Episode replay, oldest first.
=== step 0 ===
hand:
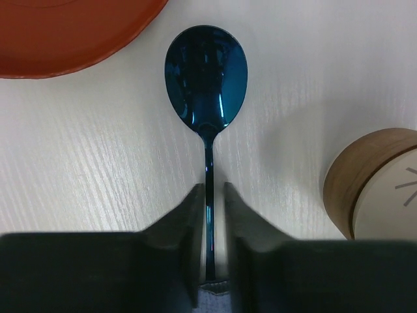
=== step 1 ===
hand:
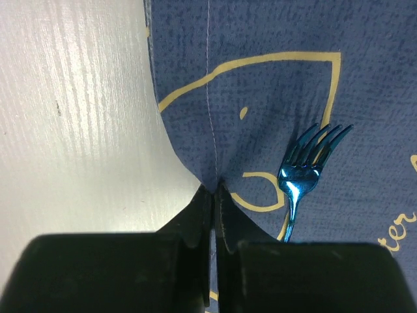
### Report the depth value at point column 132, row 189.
It's about 14.6 cm away.

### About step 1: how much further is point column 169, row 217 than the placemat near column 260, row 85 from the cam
by 4.2 cm

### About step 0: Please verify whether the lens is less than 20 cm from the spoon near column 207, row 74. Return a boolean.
True

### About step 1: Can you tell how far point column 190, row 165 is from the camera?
13.4 cm or so.

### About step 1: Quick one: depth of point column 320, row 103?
Roughly 12.2 cm from the viewpoint.

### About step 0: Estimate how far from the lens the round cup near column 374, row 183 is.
The round cup near column 374, row 183 sits about 10.4 cm away.

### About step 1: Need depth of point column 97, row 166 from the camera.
Point column 97, row 166 sits about 13.8 cm away.

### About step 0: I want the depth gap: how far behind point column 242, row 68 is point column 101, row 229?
Point column 101, row 229 is farther by 3.0 cm.

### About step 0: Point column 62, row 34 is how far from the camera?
Point column 62, row 34 sits about 11.8 cm away.

